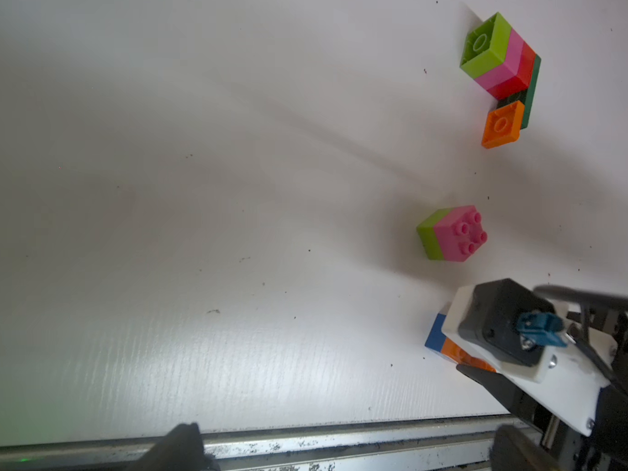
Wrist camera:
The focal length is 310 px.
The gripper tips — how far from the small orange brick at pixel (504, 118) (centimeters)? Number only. 29.4
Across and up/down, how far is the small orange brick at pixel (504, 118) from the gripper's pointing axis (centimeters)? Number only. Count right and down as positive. 14.6, -7.6
